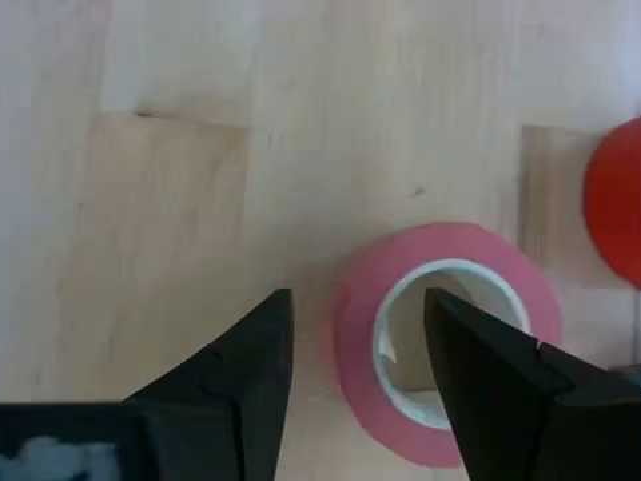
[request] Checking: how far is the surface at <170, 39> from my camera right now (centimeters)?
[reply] 12.8 cm.
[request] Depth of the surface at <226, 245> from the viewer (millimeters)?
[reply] 127 mm.
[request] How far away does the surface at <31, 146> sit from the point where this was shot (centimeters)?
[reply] 12.1 cm.
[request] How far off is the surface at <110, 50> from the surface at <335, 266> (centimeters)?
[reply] 9.1 cm.
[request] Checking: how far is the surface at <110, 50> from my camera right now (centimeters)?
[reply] 12.6 cm.
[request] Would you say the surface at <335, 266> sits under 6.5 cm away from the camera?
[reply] No.
